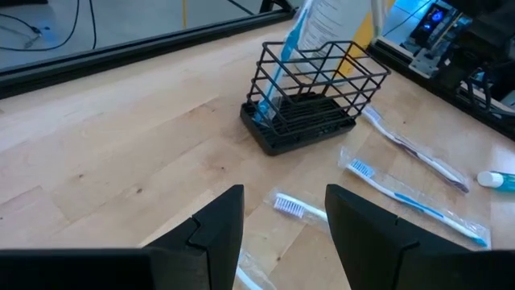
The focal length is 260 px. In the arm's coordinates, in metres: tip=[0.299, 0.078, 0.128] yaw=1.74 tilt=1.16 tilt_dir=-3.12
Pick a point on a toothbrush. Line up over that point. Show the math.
Toothbrush: at (371, 113)
Where the gripper would land: (220, 288)
Error right in the image ≈ 0.209 m
Error up in the image ≈ 0.267 m
Image right, in the arm's axes = (cos(yaw), sin(yaw)) = (cos(1.74), sin(1.74)) = (-0.168, 0.986)
Image up, in the arm's axes = (-sin(yaw), cos(yaw)) = (-0.986, -0.168)
Move = error right × image right + error up × image up = 0.209 × (-0.168, 0.986) + 0.267 × (-0.986, -0.168) = (-0.298, 0.161) m
Target = tip + move = (0.299, 0.078) + (-0.298, 0.161) = (0.001, 0.239) m
Distance to move = √((-0.298)² + 0.161²) = 0.339 m
Lined up before the move (within 0.02 m)? 0.339 ≥ 0.02, so no
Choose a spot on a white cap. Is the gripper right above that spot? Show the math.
White cap: at (491, 180)
Where the gripper would land: (220, 288)
Error right in the image ≈ 0.376 m
Error up in the image ≈ 0.169 m
Image right, in the arm's axes = (cos(yaw), sin(yaw)) = (cos(1.74), sin(1.74)) = (-0.168, 0.986)
Image up, in the arm's axes = (-sin(yaw), cos(yaw)) = (-0.986, -0.168)
Move = error right × image right + error up × image up = 0.376 × (-0.168, 0.986) + 0.169 × (-0.986, -0.168) = (-0.230, 0.342) m
Target = tip + move = (0.299, 0.078) + (-0.230, 0.342) = (0.069, 0.420) m
Distance to move = √((-0.230)² + 0.342²) = 0.412 m
Lined up (within 0.02 m)? 0.412 ≥ 0.02, so no
